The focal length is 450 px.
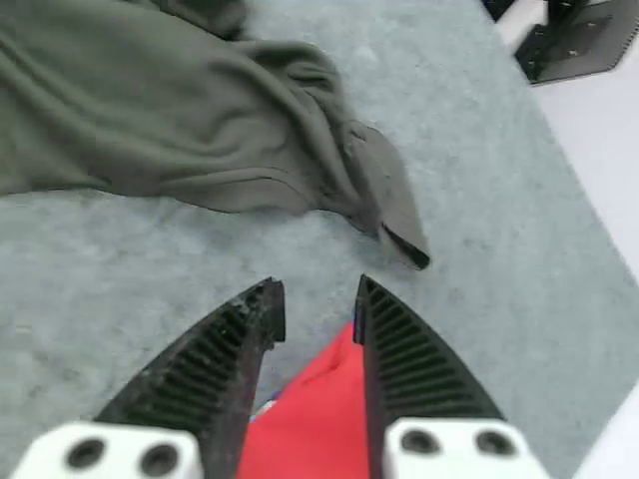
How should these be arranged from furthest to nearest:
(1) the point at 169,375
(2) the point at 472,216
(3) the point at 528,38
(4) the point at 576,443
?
(3) the point at 528,38 > (4) the point at 576,443 > (2) the point at 472,216 > (1) the point at 169,375

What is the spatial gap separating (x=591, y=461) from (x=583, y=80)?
2.756 ft

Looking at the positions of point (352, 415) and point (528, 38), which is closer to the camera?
point (352, 415)

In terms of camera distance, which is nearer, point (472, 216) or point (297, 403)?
point (297, 403)

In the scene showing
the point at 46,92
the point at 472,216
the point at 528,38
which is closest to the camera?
the point at 46,92

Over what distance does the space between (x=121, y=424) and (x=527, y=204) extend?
411 millimetres

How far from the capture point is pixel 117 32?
0.264 metres

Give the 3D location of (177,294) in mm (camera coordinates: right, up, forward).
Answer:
(-88, -39, 292)

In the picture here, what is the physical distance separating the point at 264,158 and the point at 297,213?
1.77 inches

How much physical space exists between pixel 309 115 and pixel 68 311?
19.7 cm

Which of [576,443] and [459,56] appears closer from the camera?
[459,56]

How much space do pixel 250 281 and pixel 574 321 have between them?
0.349 m

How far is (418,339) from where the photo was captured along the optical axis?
0.351ft

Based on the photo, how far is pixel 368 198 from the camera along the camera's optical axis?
330mm

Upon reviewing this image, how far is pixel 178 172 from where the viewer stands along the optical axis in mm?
283

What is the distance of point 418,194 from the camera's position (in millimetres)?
363

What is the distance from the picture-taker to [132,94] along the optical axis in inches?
10.62

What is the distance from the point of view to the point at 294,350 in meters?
0.332

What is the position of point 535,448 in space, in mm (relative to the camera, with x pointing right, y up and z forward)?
(227, -220, 464)

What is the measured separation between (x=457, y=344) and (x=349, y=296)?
0.123m

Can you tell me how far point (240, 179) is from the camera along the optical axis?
0.302m

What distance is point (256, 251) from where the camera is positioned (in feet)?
1.021

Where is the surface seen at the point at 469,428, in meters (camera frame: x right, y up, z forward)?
(0.026, -0.033, 0.077)
